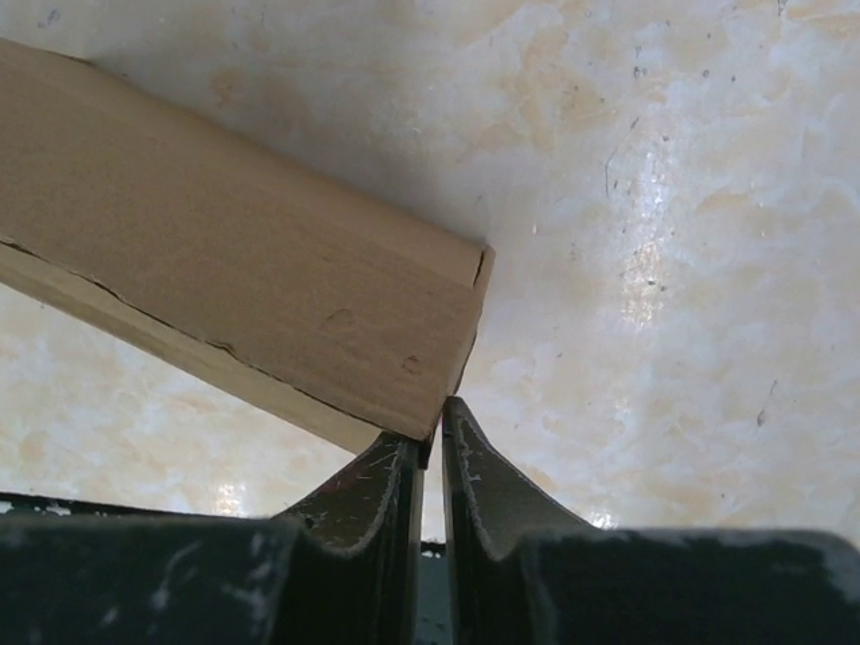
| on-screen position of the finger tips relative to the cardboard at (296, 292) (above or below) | Below |
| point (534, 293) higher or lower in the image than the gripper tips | Higher |
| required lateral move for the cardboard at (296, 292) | Left |
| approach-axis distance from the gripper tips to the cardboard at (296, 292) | 1.0 centimeters |
